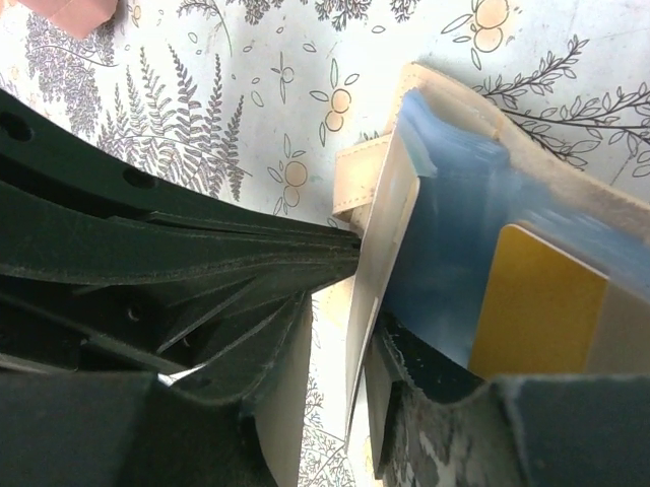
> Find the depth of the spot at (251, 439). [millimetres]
It's about 51 mm away.
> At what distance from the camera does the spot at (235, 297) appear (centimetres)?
15.1 cm.
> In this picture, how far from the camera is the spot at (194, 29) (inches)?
It's 8.9 in away.
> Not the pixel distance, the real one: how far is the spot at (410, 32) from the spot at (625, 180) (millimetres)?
Approximately 83 mm.
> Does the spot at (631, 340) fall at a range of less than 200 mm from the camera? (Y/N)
Y
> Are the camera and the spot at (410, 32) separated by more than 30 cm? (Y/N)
N
